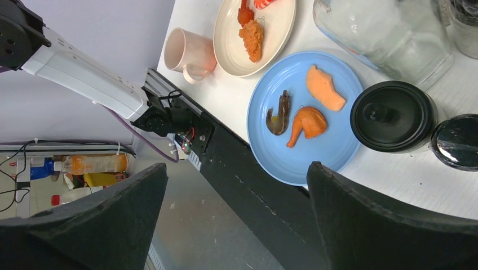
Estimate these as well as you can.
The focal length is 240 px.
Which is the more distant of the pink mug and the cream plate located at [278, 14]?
the pink mug
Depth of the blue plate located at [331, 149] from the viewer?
344 millimetres
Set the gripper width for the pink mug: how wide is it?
119 millimetres
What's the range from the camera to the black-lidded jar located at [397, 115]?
198 millimetres
